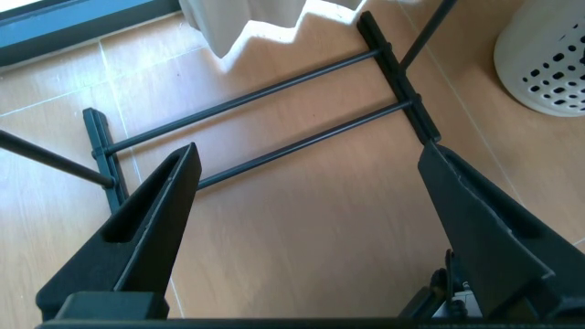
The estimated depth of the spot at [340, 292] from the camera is 0.645 m.
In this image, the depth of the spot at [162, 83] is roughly 0.764 m.
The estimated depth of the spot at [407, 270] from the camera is 0.664 m.
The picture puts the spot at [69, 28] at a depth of 0.737 m.
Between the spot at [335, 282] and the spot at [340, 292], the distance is 0.023 m.
